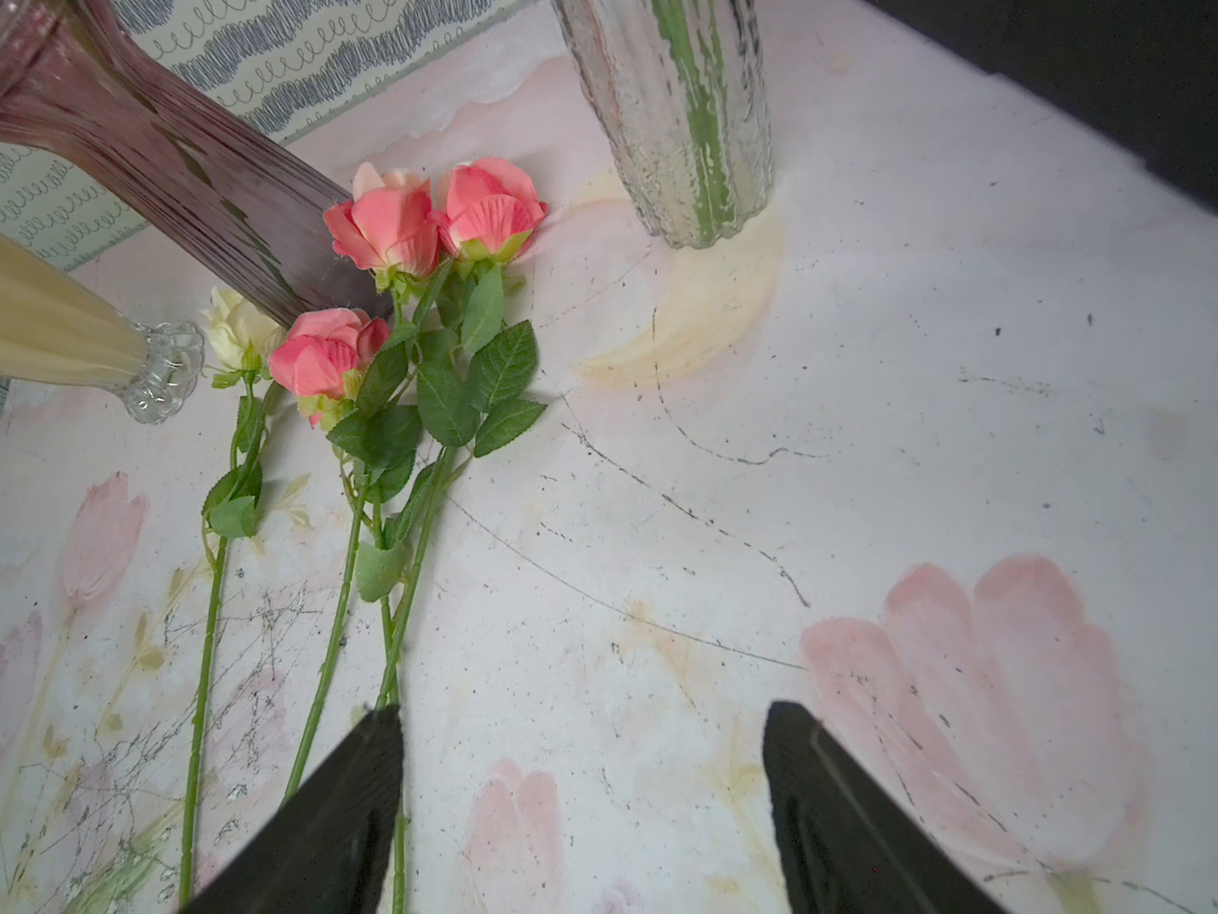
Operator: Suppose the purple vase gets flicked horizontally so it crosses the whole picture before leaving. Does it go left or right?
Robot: right
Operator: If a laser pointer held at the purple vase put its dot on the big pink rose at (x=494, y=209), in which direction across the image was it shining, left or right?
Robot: right
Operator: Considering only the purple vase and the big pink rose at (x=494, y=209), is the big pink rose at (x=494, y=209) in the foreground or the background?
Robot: the background
